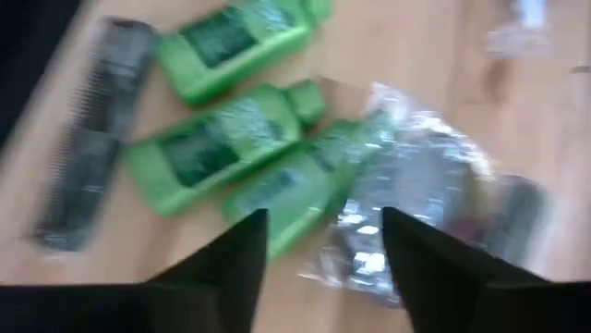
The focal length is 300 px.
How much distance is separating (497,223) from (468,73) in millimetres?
98

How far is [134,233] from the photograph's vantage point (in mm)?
153

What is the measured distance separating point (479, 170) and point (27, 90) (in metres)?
0.26

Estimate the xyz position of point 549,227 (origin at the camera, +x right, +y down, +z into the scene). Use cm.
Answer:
(15.5, 3.7, 18.4)

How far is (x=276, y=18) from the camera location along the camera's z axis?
16.7 centimetres

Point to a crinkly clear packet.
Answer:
[406,200]

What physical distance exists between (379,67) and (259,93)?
83mm

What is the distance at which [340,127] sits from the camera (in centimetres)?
15.7

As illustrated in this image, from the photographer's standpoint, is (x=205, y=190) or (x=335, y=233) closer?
(x=205, y=190)

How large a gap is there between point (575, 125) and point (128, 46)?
290mm

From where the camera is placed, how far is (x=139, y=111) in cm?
16.8

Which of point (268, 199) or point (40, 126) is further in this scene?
point (40, 126)

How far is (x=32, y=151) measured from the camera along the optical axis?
0.16 m

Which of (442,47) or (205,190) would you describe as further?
(442,47)

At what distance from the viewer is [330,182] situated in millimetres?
144

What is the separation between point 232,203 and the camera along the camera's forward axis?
0.441ft

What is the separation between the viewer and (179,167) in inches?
5.39

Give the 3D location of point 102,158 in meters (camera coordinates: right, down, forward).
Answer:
(-0.105, -0.005, 0.157)
